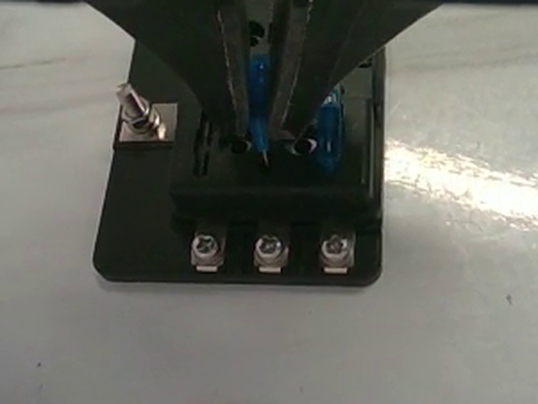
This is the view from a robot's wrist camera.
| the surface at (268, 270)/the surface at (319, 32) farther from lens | The surface at (268, 270). |
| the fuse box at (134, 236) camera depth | 0.18 meters. |
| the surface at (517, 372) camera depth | 0.15 meters. |
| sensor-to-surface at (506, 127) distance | 0.18 meters. |
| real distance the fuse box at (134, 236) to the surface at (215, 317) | 0.03 meters. |
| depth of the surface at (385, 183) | 0.17 meters. |
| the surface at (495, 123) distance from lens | 0.18 meters. |
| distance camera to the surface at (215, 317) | 0.17 meters. |
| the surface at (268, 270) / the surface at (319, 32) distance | 0.08 meters. |
